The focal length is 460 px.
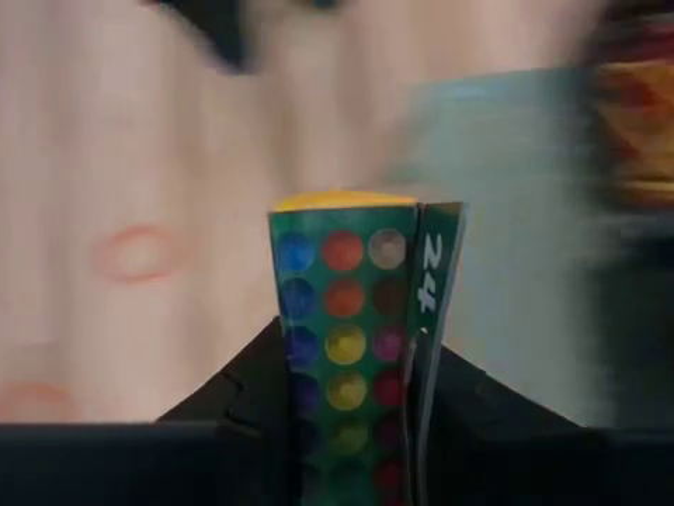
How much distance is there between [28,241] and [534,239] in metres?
0.435

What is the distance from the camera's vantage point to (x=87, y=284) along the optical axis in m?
0.375

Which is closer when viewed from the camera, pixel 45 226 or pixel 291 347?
pixel 291 347

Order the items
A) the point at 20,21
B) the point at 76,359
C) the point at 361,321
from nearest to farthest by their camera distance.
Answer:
1. the point at 361,321
2. the point at 76,359
3. the point at 20,21

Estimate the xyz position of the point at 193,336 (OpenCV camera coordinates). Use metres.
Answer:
(-0.121, 0.070, 0.372)

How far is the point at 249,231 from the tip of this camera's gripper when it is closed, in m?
0.289

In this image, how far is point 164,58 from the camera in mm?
402

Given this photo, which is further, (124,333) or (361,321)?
(124,333)

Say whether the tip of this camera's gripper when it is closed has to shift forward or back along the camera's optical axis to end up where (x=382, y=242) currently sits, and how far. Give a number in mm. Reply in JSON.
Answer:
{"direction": "back", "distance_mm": 31}

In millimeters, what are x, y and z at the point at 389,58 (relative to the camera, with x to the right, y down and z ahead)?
(46, -173, 408)

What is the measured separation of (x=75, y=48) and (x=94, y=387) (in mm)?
308

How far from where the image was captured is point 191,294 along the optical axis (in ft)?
1.236

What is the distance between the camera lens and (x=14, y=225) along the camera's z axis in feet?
1.242

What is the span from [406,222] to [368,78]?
35.9cm

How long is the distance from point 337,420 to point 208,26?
0.796 feet

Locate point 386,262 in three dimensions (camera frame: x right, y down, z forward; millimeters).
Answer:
(8, 2, 79)

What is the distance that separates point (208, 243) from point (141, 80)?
164 mm

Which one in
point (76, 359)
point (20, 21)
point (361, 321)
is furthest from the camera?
point (20, 21)

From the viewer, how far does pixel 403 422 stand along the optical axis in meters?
0.085

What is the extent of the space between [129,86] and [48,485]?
0.436 m

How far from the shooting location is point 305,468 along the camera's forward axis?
8.0cm

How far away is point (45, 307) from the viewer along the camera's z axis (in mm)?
371

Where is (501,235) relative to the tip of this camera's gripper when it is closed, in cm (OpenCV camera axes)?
(13.5, -3.4, 28.0)

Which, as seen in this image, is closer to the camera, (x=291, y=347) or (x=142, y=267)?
(x=291, y=347)

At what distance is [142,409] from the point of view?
14.32 inches

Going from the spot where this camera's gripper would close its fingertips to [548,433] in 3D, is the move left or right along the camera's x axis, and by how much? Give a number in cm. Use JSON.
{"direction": "right", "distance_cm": 2.5}

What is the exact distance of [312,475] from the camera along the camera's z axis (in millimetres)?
80
